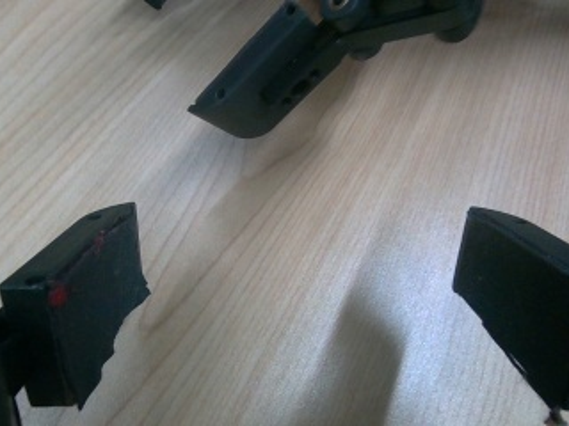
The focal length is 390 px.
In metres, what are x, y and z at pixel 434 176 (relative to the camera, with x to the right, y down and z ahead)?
(0.056, -0.014, 0.146)

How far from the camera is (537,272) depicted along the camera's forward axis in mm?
73

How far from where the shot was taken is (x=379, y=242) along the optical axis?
130 millimetres

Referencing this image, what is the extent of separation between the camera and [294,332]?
0.113 m

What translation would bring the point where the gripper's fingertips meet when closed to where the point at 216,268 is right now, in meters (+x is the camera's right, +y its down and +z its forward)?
(-0.024, 0.010, 0.005)

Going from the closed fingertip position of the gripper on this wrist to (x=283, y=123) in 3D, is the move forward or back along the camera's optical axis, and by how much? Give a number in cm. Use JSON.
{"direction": "forward", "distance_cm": 3.5}

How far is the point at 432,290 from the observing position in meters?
0.125

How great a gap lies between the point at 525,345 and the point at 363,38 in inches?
3.01

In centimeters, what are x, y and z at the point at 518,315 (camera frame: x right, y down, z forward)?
(4.6, 2.0, 7.8)

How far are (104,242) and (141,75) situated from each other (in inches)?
3.91

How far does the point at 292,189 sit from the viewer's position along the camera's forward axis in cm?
13.6

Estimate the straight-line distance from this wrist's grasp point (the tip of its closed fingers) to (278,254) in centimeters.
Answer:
1.2

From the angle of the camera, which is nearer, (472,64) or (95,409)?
(95,409)

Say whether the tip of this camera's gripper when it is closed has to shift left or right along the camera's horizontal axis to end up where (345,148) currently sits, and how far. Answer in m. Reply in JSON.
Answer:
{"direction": "right", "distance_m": 0.020}

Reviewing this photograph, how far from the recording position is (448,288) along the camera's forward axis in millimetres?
126

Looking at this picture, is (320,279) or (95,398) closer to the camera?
(95,398)

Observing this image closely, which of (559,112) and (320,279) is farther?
(559,112)

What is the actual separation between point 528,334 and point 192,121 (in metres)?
0.120

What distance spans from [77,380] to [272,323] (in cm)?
5.9

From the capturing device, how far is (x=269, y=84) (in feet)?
0.345

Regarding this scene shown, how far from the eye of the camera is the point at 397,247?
0.130m

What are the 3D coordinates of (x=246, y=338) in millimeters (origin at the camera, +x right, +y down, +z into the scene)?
(-11, 36, 110)

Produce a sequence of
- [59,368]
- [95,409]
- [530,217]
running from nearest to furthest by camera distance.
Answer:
[59,368], [95,409], [530,217]

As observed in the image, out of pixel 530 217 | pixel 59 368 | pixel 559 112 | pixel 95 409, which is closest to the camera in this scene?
pixel 59 368

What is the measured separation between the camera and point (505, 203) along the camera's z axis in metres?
0.145
